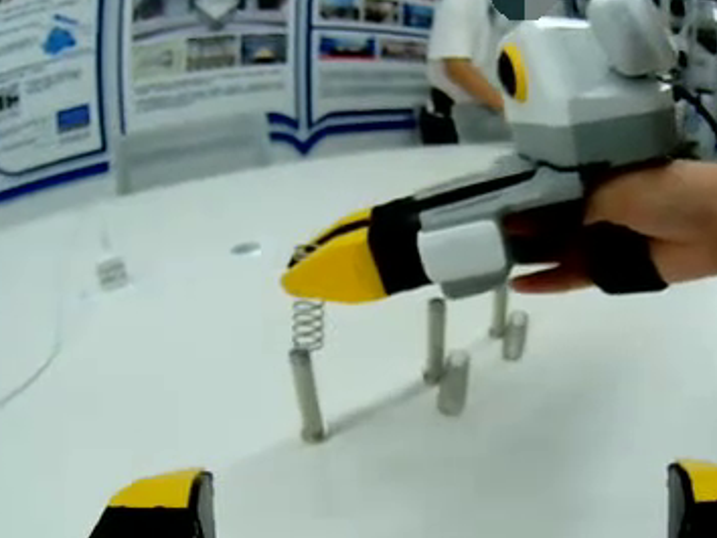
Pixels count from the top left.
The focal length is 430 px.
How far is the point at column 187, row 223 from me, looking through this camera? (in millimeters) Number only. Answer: 660
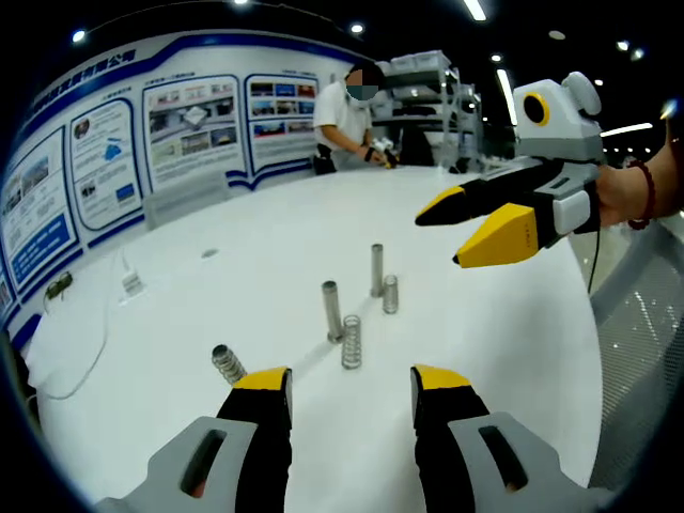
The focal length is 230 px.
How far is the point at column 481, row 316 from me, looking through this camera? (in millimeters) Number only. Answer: 198
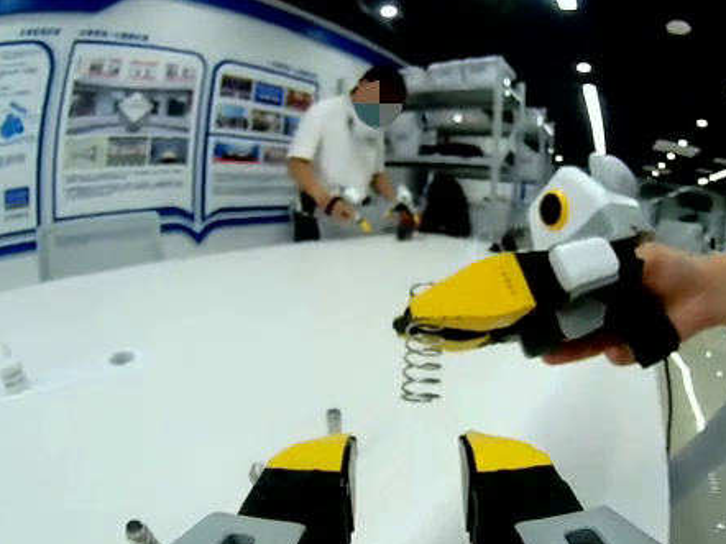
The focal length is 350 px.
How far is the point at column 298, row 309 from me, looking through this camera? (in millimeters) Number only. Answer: 633
